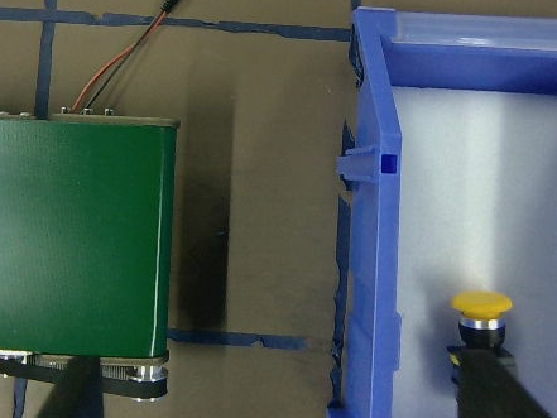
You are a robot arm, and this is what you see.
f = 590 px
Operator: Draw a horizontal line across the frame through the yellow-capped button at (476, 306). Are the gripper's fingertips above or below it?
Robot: below
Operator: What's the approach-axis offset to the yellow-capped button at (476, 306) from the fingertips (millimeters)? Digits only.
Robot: 230
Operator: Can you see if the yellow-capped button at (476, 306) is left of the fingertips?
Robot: no
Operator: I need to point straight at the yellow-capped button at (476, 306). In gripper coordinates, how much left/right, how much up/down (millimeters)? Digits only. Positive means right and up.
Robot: 151, -70
